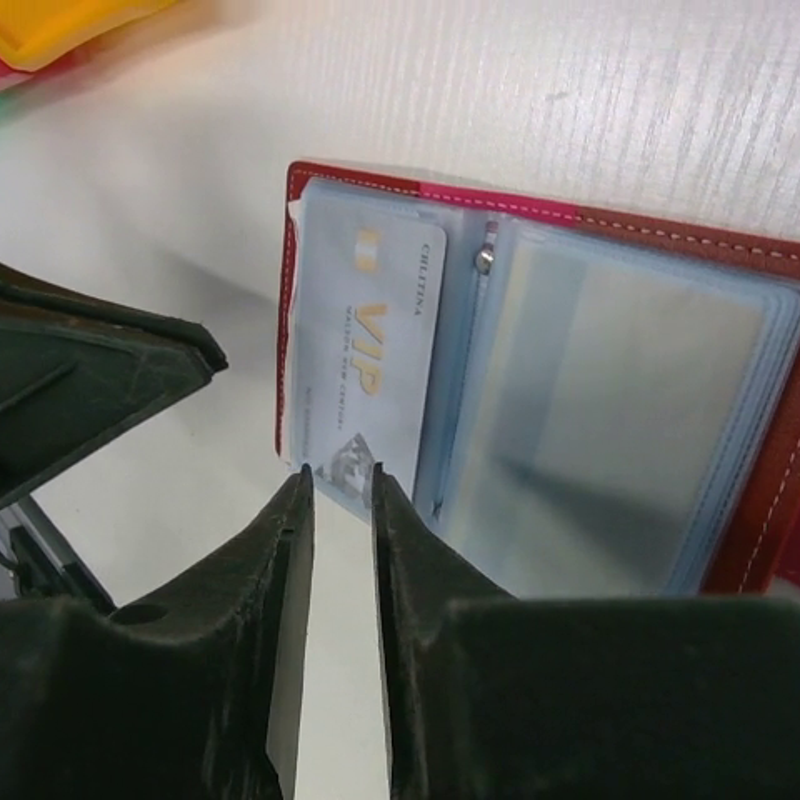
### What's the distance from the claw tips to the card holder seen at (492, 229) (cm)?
7.2

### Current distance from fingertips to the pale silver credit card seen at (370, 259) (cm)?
6.5

